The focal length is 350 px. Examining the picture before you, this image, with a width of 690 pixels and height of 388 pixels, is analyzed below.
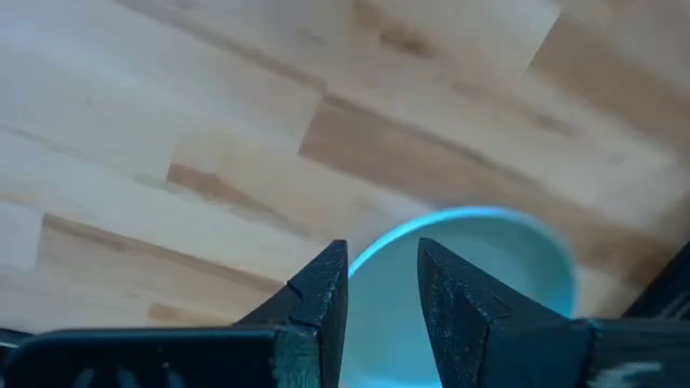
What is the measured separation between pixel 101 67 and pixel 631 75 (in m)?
0.30

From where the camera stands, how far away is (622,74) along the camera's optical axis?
0.698 feet

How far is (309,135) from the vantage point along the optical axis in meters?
0.20

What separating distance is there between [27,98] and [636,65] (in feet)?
1.13

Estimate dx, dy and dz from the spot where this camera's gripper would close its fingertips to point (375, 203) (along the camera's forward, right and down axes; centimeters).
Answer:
(11.7, 0.5, -1.3)

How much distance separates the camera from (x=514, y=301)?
0.218 feet

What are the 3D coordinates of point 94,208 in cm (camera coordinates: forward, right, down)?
(20.3, -15.1, 0.8)

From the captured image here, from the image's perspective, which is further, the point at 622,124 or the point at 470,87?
the point at 622,124

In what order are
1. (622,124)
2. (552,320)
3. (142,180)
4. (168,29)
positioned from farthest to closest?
(622,124) > (142,180) > (168,29) > (552,320)

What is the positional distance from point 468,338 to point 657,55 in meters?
0.24

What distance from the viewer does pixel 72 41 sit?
0.17 m

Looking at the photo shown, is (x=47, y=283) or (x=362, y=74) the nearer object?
(x=362, y=74)

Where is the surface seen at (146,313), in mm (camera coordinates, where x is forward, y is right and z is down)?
(237, -141, 81)

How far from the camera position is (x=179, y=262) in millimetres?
225

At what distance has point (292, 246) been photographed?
231 millimetres

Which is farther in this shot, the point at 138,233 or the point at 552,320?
the point at 138,233

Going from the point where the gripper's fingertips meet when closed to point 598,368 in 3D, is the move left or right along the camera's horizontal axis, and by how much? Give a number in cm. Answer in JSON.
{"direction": "right", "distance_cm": 1.7}

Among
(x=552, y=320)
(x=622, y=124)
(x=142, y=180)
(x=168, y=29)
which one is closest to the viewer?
(x=552, y=320)

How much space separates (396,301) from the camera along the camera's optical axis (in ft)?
0.84

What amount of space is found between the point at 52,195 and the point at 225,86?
4.72 inches

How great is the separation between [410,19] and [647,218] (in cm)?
23.6

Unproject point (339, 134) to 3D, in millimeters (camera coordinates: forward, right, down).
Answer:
(204, -7, -36)

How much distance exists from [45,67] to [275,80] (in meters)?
0.11

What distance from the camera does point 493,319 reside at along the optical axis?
60 mm

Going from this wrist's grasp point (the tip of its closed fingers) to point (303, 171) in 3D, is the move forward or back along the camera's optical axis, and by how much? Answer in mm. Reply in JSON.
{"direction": "forward", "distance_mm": 102}

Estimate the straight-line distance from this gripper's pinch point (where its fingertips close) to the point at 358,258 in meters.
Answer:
0.13

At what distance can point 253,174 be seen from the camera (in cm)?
20.7
